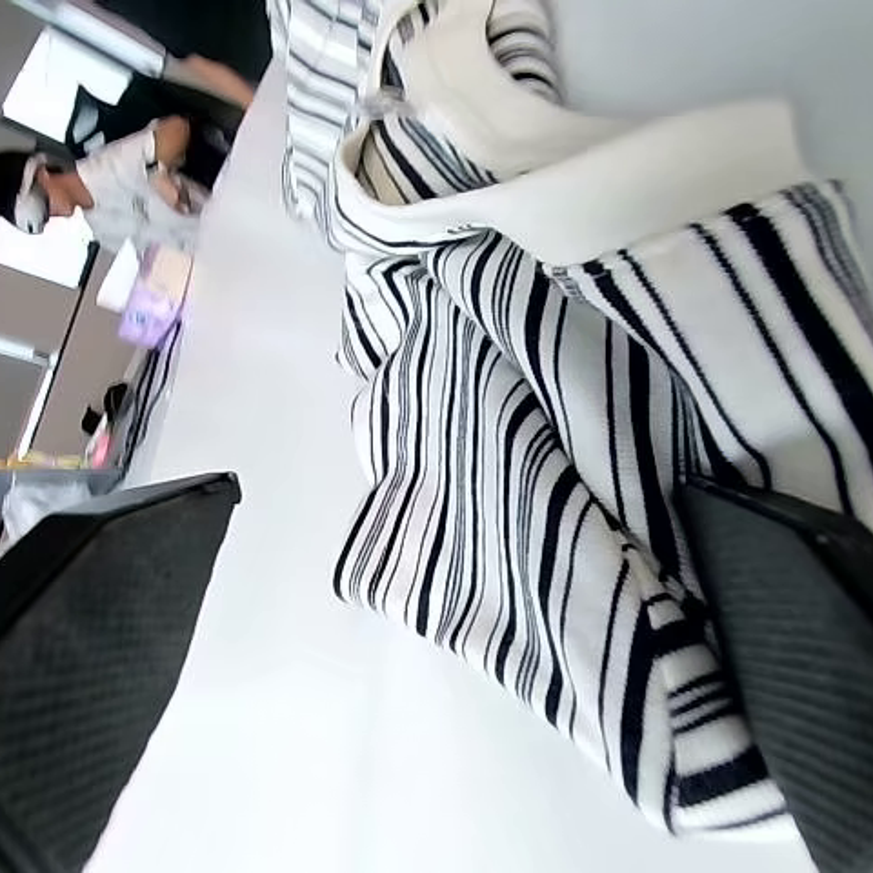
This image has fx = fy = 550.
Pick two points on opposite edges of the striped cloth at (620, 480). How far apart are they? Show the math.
True span: about 15.4 cm
Edge pixels: (574, 110), (664, 828)
Apparent span = sqrt((664 - 574)^2 + (828 - 110)^2) = 724 px
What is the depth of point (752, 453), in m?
0.081
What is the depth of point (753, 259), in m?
0.076
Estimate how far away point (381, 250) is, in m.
0.175
